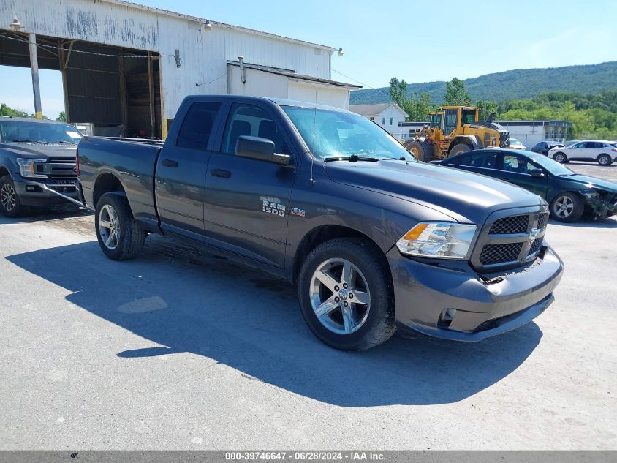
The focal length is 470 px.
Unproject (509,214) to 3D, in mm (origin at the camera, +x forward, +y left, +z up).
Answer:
(3587, -1521, 128)

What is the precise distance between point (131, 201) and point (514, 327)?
4.54m

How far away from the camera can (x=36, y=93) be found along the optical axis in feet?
61.8

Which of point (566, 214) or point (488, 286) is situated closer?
point (488, 286)

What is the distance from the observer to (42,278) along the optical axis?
18.2 feet

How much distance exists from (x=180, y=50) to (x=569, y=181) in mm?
19776

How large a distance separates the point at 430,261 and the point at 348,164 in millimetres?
1243

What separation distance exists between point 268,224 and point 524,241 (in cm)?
215

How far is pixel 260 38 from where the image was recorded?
2717 centimetres

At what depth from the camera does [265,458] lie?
2574 millimetres

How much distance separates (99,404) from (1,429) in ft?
1.73

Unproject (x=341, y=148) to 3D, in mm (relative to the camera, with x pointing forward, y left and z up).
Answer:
(4488, -315, 784)

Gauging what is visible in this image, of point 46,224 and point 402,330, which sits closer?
point 402,330

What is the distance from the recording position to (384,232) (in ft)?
11.4

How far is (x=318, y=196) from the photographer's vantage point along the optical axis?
391cm

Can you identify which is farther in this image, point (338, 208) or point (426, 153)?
point (426, 153)

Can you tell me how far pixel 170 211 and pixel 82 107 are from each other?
27125mm

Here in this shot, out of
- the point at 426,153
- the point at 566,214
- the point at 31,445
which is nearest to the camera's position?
the point at 31,445

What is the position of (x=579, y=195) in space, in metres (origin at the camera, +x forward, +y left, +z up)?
(10.36, -5.93, 0.79)

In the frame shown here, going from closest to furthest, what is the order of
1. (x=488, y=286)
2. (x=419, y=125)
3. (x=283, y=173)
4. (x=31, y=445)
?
(x=31, y=445) < (x=488, y=286) < (x=283, y=173) < (x=419, y=125)

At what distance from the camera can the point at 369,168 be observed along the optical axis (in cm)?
404

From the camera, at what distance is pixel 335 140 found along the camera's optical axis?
14.9ft

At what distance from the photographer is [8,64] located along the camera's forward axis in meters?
27.2
